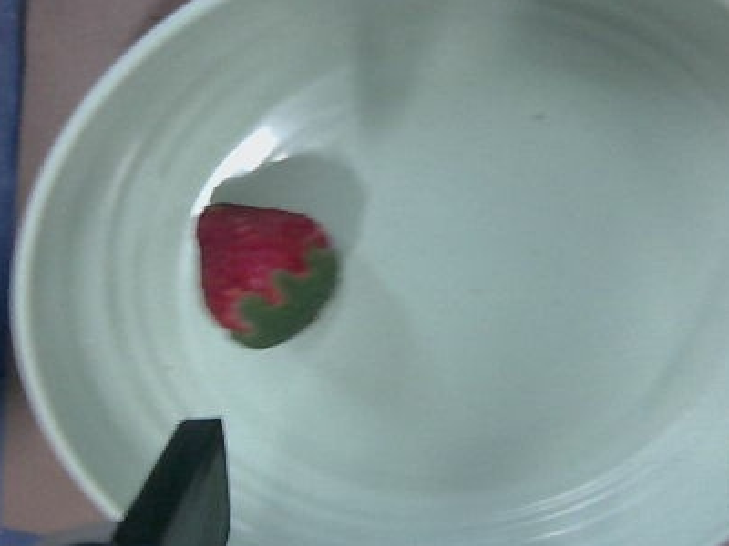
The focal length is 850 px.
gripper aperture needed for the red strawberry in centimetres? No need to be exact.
3
